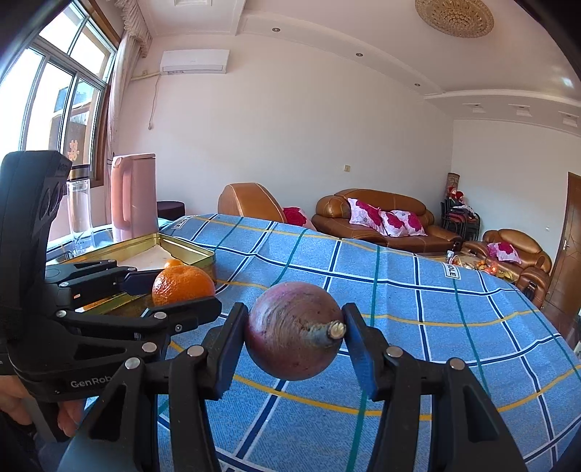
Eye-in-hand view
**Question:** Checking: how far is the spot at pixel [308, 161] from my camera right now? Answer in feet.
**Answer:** 8.6 ft

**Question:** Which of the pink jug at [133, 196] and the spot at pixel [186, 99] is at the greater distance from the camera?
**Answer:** The spot at pixel [186, 99]

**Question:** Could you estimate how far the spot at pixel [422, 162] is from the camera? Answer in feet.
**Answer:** 10.3 ft

